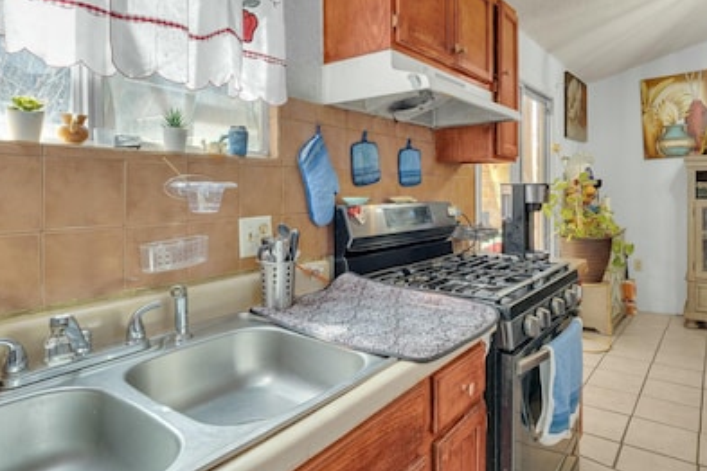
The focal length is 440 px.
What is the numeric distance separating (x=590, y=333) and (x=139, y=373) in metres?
3.51

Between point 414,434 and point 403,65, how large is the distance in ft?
3.55

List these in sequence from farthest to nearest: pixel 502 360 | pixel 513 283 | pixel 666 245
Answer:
pixel 666 245 → pixel 513 283 → pixel 502 360

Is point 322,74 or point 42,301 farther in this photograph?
point 322,74

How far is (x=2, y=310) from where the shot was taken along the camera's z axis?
1011 millimetres

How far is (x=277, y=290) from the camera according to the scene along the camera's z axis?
4.37 ft

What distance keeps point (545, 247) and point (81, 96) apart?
3.61 metres

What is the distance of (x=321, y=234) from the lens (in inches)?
65.0

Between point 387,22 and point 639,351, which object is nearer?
point 387,22

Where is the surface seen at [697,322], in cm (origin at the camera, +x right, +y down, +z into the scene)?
(309, 77, 367)

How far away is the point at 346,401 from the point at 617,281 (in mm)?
3832

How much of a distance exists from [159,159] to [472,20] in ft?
4.50

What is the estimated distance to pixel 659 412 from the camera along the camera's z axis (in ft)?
7.77

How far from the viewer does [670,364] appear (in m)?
2.97

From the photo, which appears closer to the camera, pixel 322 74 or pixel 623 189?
pixel 322 74

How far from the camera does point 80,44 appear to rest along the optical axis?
0.97m

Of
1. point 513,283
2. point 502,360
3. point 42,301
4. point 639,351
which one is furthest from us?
point 639,351

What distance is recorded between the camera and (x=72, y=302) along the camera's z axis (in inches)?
43.1

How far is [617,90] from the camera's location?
13.6 ft

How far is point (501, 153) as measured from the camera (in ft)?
7.21

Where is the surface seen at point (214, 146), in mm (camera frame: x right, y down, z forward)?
(-390, -268, 1338)

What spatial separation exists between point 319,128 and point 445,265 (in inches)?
30.5

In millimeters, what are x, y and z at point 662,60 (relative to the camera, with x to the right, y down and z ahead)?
(3074, -1736, 3864)
